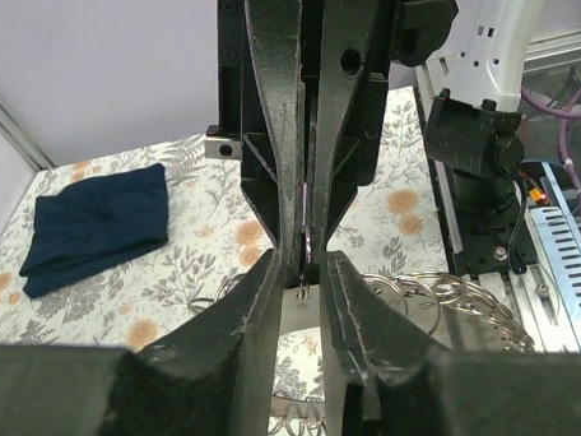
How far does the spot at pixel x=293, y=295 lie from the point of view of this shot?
6.2 inches
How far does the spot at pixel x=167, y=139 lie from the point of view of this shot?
36.7 inches
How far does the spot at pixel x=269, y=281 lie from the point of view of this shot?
4.5 inches
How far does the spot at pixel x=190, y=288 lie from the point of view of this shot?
24.8 inches
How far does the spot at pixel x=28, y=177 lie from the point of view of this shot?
37.6 inches
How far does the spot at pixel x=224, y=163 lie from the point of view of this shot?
30.6 inches
